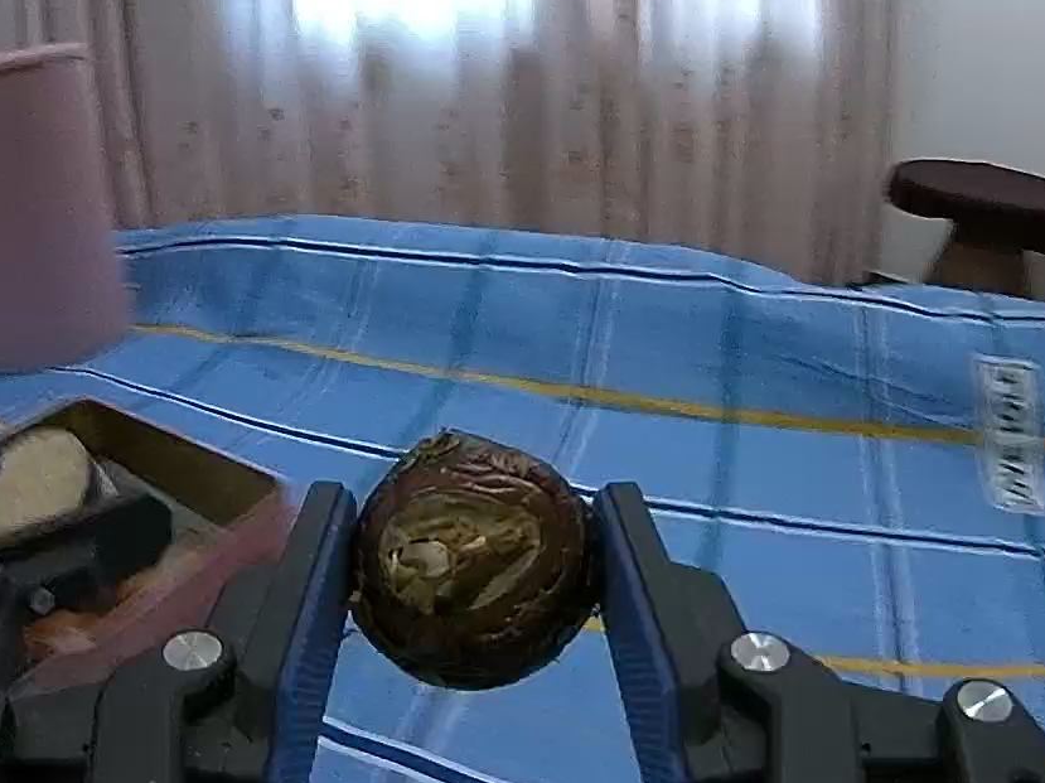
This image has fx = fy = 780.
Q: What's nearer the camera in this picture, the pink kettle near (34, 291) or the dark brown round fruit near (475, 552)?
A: the dark brown round fruit
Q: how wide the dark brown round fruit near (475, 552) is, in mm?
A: 36 mm
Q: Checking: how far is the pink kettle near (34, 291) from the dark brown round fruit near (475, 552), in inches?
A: 18 in
